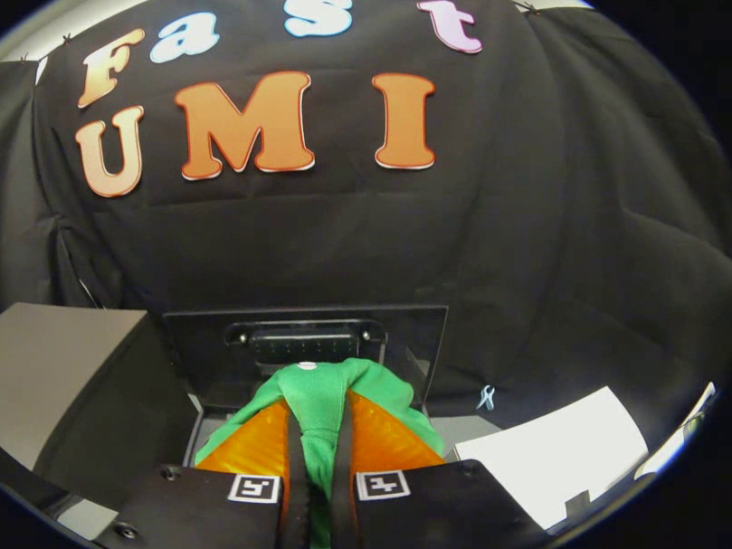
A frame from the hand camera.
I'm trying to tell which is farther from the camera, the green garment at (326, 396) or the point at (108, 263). point at (108, 263)
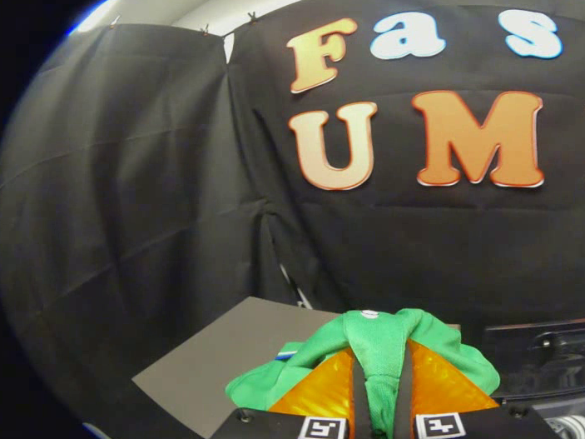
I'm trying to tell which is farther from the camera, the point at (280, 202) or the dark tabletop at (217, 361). point at (280, 202)
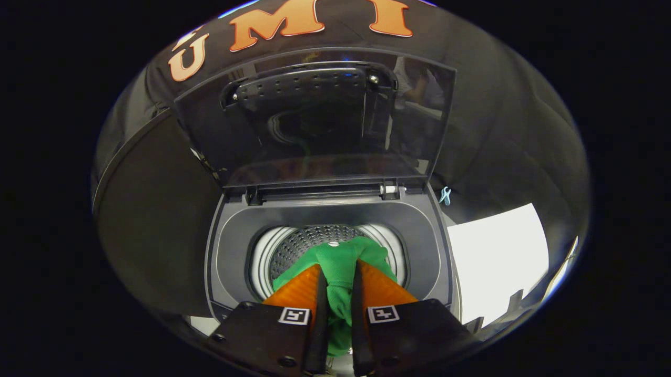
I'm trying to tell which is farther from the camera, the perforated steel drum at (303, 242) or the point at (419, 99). perforated steel drum at (303, 242)
